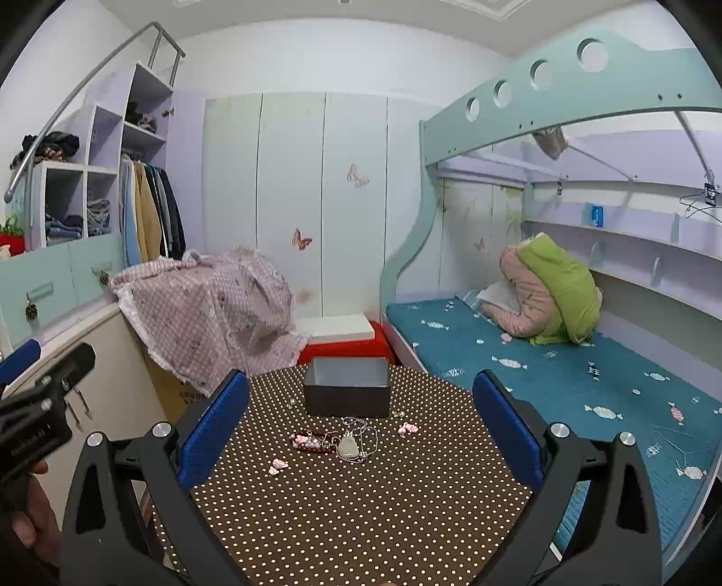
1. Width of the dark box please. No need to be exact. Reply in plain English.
Somewhere near 14 cm.
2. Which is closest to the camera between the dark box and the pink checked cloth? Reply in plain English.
Looks like the dark box.
